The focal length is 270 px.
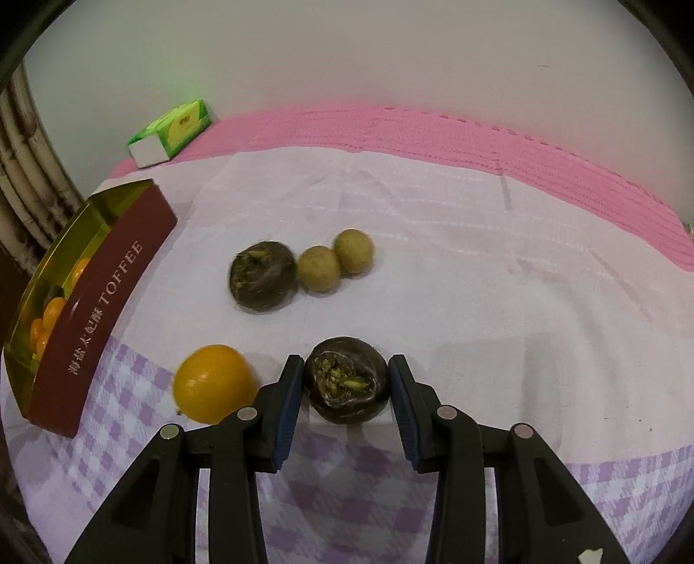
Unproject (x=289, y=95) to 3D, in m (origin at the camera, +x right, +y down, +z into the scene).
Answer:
(-0.087, -0.308, 0.321)

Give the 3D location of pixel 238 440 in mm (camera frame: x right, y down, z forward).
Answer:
(-31, 42, 64)

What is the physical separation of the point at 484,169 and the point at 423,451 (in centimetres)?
24.9

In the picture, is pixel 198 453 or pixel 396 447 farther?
pixel 396 447

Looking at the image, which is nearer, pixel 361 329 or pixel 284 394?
pixel 284 394

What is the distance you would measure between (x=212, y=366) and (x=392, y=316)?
92 millimetres

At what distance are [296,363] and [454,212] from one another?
152mm

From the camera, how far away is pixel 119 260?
153 mm

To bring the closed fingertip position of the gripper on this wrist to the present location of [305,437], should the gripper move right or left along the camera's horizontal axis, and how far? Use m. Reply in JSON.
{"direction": "left", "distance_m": 0.020}

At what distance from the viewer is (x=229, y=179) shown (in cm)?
23.5

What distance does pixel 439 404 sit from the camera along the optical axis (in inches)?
3.33

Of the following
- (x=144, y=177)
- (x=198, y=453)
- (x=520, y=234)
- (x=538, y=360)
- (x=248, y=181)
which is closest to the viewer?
(x=198, y=453)

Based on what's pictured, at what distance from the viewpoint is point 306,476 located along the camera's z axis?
99mm

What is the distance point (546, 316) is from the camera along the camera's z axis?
128mm

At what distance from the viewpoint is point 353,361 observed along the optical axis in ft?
0.350

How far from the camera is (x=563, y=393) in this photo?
10.2cm

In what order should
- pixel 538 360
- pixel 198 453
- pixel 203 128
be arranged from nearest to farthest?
pixel 198 453 < pixel 538 360 < pixel 203 128

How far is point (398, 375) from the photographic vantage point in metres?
0.101

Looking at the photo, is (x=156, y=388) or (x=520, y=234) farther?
(x=520, y=234)

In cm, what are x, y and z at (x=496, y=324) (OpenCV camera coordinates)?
(8.4, 1.6, 13.0)

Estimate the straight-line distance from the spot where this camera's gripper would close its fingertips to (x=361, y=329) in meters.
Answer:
0.022

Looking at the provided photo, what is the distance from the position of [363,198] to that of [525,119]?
0.301 m

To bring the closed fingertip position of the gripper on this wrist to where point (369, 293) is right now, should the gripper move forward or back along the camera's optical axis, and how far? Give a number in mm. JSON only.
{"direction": "forward", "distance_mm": 20}

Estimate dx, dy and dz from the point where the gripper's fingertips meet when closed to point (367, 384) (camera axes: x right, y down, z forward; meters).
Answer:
(0.008, -0.001, -0.028)

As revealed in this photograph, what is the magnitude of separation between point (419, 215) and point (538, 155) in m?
0.227

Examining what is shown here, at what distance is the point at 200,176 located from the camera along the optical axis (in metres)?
0.254

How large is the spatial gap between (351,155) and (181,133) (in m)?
0.311
